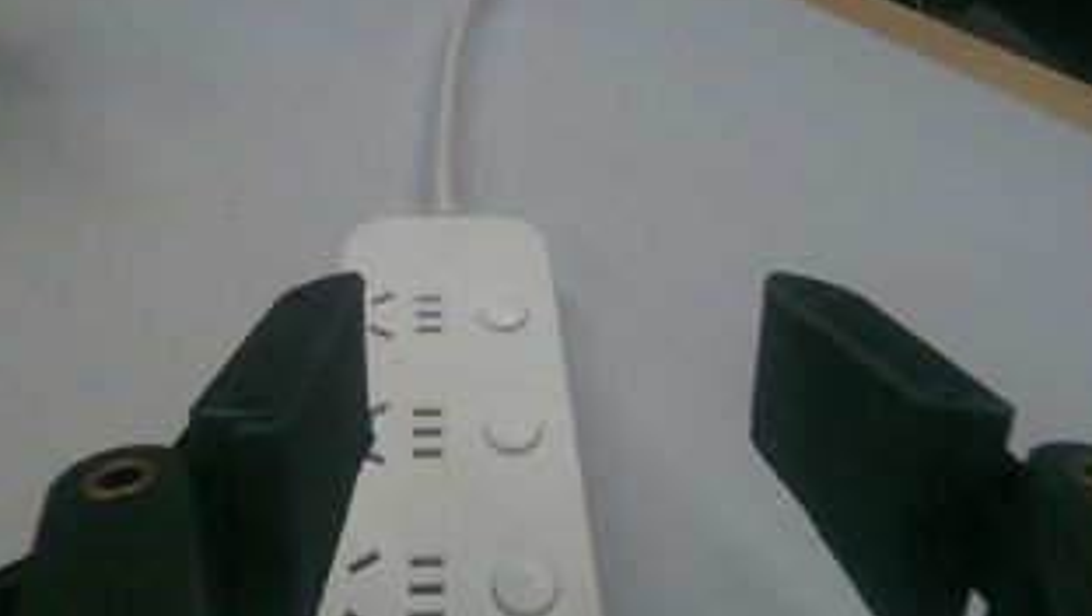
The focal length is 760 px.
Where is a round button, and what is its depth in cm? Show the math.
Location: (526, 582)
Edges: (495, 588), (558, 588)
Size in pixels = 558 - 495 = 63 px
Physical size ≈ 1.4 cm
Depth = focal length × physical size / size in pixels = 760 × 1.4 / 63 = 16.9 cm
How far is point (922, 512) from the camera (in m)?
0.07
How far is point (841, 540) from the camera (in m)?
0.08
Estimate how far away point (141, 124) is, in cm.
34.8
